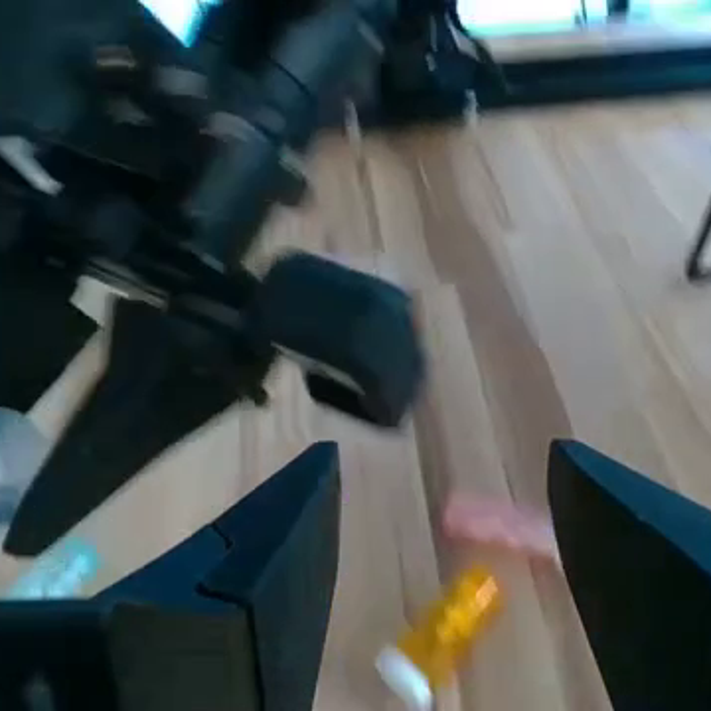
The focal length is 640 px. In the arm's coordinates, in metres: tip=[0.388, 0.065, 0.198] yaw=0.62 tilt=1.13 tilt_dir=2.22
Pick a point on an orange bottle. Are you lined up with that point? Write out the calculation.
Orange bottle: at (417, 662)
Where the gripper would land if lowered straight down: below the picture
Offset right in the picture ~ -0.011 m
Offset up in the picture ~ 0.030 m
Picture right, in the arm's axes = (cos(yaw), sin(yaw)) = (cos(0.62), sin(0.62)) = (0.814, 0.581)
Picture up, in the arm's axes = (-sin(yaw), cos(yaw)) = (-0.581, 0.814)
Move = offset right * picture right + offset up * picture up = -0.011 * (0.814, 0.581) + 0.030 * (-0.581, 0.814) = (-0.026, 0.018) m
New position = tip + move = (0.388, 0.065) + (-0.026, 0.018) = (0.362, 0.083) m
Length of the move = sqrt((-0.026)**2 + 0.018**2) = 0.032 m
Lined up (within 0.02 m)? 0.032 >= 0.02, so no
